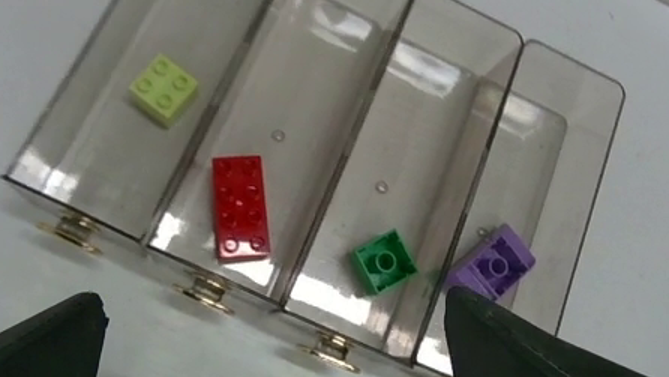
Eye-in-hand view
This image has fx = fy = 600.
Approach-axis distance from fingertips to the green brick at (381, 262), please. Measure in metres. 0.149 metres forward.
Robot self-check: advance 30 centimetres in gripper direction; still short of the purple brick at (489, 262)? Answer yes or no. No.
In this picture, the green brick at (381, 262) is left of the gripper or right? Looks like right.
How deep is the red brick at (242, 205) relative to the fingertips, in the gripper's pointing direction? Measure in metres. It's 0.164 metres.
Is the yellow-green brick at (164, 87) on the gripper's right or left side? Left.
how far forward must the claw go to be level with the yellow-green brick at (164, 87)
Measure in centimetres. 22.4 centimetres from the fingertips.
